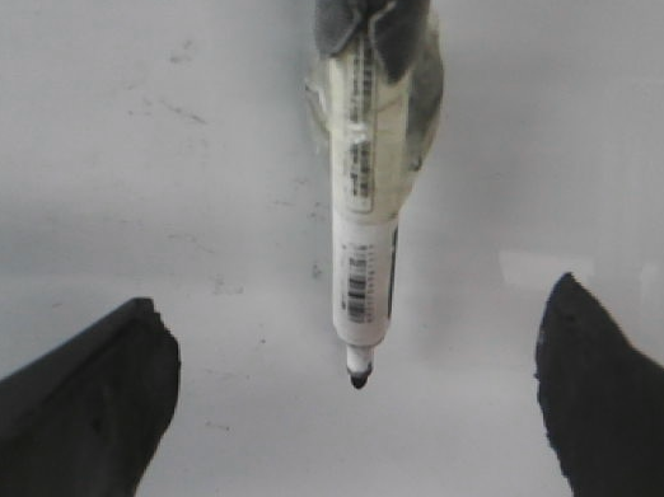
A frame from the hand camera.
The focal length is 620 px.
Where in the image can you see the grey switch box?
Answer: not in the image
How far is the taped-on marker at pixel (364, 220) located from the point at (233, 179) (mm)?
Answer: ~40 millimetres
